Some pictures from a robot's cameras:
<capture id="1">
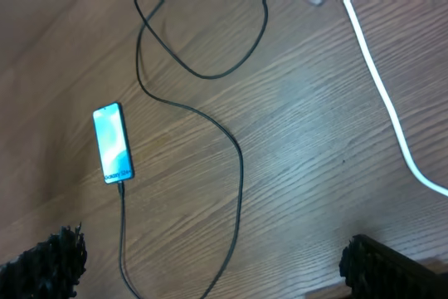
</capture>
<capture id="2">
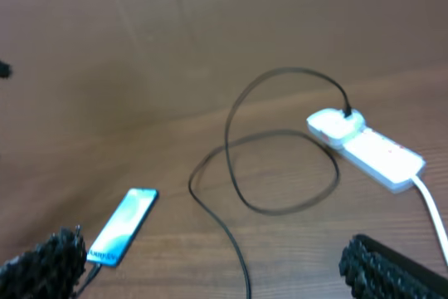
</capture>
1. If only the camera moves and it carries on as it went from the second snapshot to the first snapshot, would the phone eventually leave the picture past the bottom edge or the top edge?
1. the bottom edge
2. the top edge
2
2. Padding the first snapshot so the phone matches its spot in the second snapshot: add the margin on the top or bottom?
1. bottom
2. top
2
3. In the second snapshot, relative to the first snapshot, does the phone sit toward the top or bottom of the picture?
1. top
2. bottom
2
